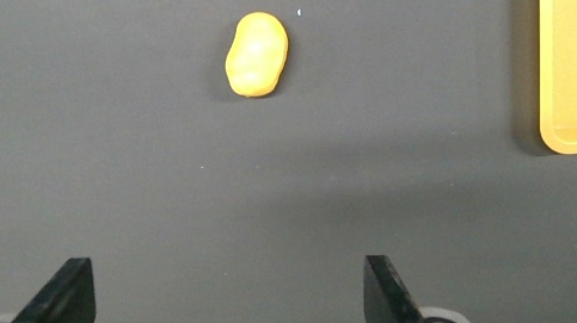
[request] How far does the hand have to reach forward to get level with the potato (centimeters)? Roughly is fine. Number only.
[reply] 34
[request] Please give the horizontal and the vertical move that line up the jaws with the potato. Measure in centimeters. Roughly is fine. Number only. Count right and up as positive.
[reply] 1, 9
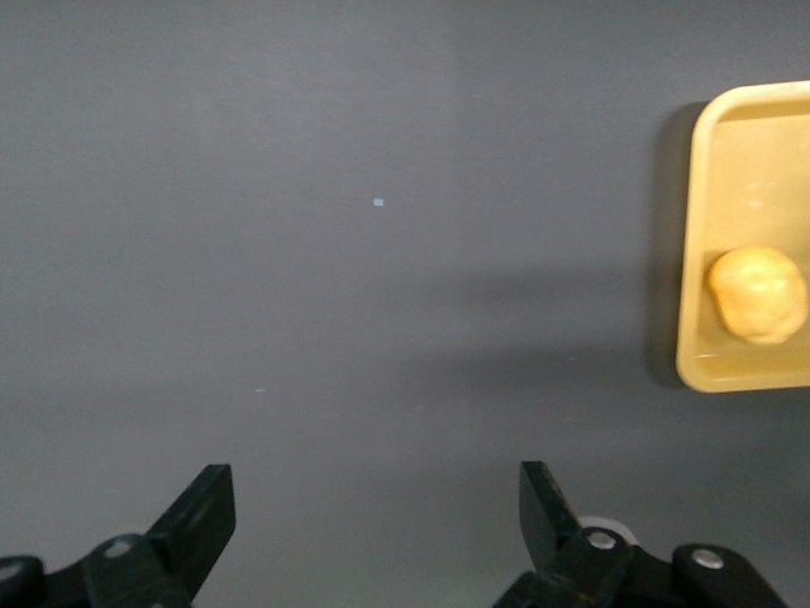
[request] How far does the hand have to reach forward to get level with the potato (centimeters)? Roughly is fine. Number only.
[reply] 25
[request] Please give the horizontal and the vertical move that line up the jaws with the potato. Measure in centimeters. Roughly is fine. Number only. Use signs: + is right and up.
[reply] 30, 5
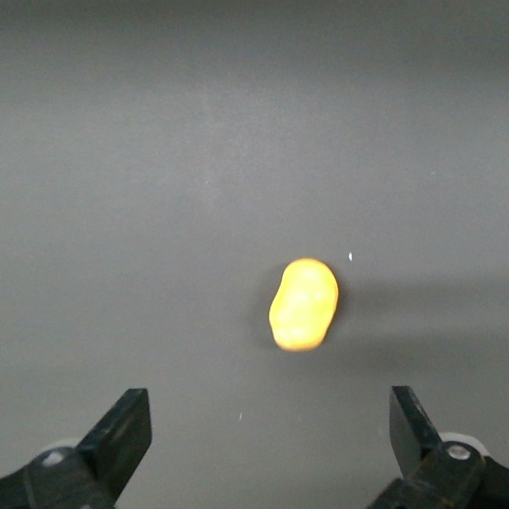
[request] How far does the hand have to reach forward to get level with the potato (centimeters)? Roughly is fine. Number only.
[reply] 23
